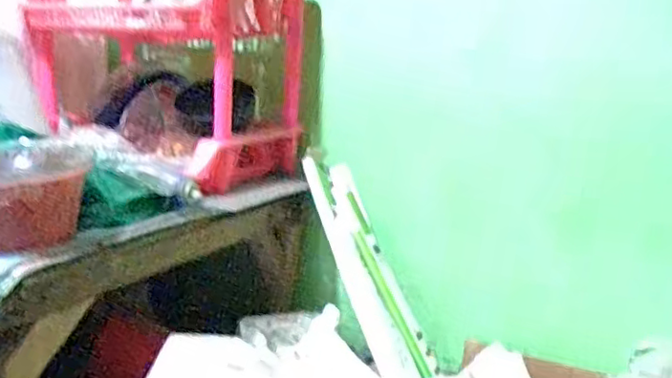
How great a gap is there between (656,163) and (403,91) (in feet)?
1.409

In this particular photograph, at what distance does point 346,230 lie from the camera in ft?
3.740

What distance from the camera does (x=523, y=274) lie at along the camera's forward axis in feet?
3.786

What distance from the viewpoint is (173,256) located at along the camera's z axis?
3.115 feet

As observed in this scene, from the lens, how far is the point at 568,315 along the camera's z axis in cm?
111.6

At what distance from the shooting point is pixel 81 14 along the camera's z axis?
1.095 m

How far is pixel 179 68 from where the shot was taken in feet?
4.433

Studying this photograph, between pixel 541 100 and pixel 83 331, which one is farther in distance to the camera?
pixel 541 100

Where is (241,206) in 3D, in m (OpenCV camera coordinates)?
(-0.161, 0.030, 1.058)

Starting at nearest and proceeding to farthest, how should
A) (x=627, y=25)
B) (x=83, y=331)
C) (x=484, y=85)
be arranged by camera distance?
(x=83, y=331), (x=627, y=25), (x=484, y=85)

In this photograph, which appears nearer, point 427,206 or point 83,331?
point 83,331

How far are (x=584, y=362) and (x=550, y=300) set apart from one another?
0.376 feet

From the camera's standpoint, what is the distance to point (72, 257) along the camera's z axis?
751 millimetres

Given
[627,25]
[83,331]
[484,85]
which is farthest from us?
[484,85]

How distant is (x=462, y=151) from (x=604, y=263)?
305 millimetres

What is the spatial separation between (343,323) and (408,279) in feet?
0.526

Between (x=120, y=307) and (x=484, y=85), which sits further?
(x=484, y=85)

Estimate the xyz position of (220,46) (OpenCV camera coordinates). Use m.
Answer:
(-0.182, -0.222, 0.987)

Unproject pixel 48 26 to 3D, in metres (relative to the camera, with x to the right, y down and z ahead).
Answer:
(-0.532, -0.302, 1.141)

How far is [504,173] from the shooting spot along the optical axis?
1.164 m

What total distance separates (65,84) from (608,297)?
1.039 metres

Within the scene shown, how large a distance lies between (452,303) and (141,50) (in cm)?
82.5

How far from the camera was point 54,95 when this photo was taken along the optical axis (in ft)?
3.816
